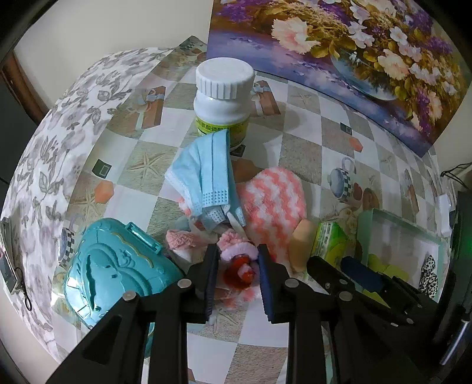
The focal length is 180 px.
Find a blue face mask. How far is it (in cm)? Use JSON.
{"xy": [200, 174], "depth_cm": 14.9}
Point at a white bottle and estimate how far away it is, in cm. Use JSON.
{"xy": [225, 80], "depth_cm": 11.9}
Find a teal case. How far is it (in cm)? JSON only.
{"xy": [117, 259], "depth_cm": 8.6}
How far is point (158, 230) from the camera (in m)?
0.180
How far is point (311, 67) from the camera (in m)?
0.247
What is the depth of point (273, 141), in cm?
22.9
